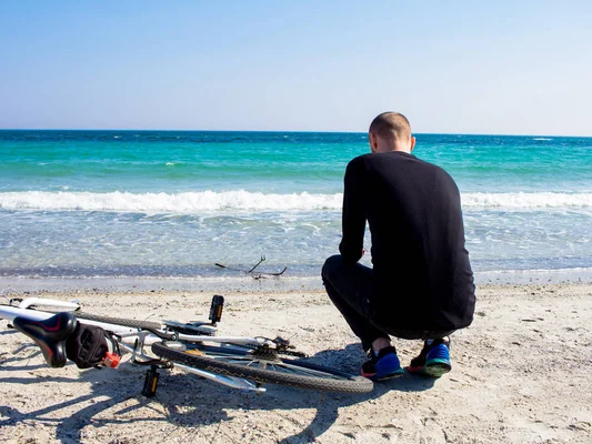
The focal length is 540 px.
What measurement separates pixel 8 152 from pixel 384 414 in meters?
31.0

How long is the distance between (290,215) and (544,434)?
855 centimetres

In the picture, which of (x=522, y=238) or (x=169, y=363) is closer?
(x=169, y=363)

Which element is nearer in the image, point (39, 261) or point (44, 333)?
point (44, 333)

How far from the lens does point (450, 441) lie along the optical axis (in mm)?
2656

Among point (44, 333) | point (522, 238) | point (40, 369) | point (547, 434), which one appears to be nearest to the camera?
point (44, 333)

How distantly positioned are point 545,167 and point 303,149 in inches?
697

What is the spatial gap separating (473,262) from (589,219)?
18.4 ft

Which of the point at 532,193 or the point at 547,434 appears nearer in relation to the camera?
the point at 547,434

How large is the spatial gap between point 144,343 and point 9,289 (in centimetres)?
334

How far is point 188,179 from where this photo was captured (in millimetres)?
19684

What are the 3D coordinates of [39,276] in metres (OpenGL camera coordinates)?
(-2.90, -0.62, -6.12)

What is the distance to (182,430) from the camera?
2.66 meters

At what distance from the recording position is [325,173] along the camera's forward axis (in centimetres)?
2220

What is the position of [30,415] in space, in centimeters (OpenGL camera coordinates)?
(-135, -98, -274)

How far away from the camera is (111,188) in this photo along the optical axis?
54.8 feet

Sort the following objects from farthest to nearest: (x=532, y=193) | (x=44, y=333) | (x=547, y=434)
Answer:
(x=532, y=193) → (x=547, y=434) → (x=44, y=333)

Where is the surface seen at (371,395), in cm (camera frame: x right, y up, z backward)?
(43, -100, -310)

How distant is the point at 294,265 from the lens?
6770 mm

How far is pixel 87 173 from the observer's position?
20.4 m

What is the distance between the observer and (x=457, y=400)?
121 inches

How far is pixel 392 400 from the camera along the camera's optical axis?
305cm

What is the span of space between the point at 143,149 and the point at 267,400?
33587 mm
